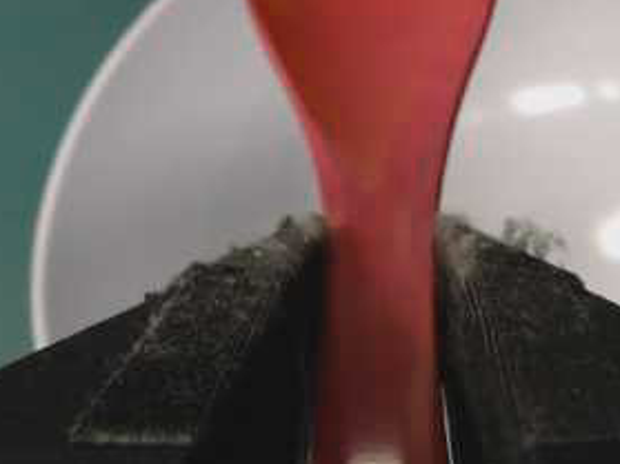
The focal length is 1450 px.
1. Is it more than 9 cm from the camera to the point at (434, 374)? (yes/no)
yes
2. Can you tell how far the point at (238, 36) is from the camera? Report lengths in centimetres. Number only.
30.2
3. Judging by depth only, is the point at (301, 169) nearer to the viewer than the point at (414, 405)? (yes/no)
no
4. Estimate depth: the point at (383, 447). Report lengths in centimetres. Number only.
15.5
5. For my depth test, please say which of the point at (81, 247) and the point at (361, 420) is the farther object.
point at (81, 247)
